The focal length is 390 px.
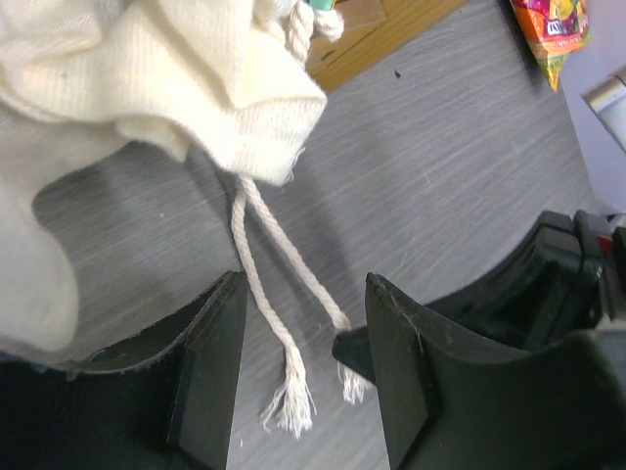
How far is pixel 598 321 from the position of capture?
4.23 inches

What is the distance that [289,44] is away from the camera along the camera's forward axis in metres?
0.104

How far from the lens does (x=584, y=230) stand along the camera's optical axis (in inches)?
5.37

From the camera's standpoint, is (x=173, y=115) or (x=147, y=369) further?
(x=173, y=115)

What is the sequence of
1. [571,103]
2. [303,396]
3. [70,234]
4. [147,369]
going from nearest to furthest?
[147,369] < [70,234] < [303,396] < [571,103]

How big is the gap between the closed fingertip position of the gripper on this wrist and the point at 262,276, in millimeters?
72

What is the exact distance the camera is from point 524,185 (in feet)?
1.203

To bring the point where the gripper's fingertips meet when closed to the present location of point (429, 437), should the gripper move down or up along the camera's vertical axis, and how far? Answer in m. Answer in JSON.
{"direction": "down", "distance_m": 0.021}

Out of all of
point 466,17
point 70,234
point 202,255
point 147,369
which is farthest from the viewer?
point 466,17

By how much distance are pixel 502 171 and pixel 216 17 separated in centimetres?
32.8

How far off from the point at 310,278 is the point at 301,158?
0.074 metres

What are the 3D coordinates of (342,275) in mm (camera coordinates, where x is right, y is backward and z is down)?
(18, -246, 25)

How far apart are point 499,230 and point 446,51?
0.160 meters

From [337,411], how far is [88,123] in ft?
0.698

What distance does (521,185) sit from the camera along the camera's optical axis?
36.4 centimetres

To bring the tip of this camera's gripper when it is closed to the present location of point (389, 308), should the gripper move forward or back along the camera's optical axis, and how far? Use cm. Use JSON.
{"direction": "back", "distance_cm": 4.2}

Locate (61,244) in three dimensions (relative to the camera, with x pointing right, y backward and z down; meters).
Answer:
(-0.111, -0.167, 0.003)

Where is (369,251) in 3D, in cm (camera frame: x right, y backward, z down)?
(3.7, -25.9, 0.9)

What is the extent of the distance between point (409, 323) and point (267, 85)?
0.067m

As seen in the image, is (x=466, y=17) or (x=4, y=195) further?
(x=466, y=17)

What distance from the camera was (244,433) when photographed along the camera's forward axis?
0.671 ft

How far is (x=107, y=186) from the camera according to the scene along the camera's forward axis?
0.585ft

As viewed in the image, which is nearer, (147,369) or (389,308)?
(147,369)

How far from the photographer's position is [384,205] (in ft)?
0.884

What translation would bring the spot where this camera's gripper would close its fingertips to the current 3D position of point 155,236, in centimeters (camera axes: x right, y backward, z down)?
(-7.5, -3.9, -1.9)

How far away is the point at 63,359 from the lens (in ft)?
0.540
